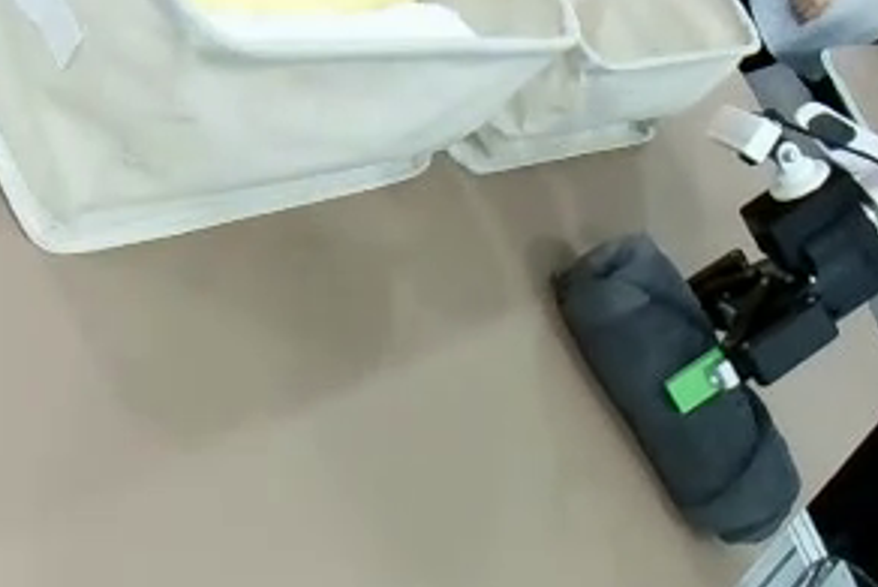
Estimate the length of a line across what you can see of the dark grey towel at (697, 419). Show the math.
Physical span: about 21.3 cm
Edge pixels: (592, 250), (768, 533)
Apparent span = sqrt((768 - 592)^2 + (533 - 250)^2) = 333 px
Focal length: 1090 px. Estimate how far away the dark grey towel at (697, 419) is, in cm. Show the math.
Distance from the camera = focal length * physical span / apparent span = 1090 * 21.3 / 333 = 69.7 cm
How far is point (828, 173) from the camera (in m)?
0.633
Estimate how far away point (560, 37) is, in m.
0.527
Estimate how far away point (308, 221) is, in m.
0.556
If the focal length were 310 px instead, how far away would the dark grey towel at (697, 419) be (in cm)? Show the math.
Distance from the camera = focal length * physical span / apparent span = 310 * 21.3 / 333 = 19.8 cm
